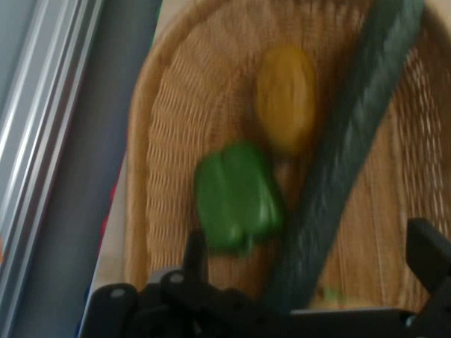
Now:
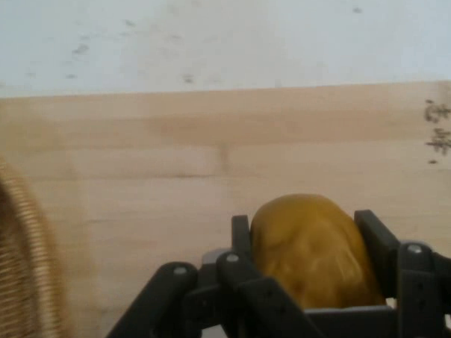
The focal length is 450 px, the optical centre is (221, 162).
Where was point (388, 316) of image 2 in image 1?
on the gripper
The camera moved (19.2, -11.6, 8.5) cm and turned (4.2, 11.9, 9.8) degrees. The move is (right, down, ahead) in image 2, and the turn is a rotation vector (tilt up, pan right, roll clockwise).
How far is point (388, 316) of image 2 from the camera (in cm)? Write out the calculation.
In image 1: it moves with the camera, so can't triangulate
Estimated depth ≈ 11.0 cm
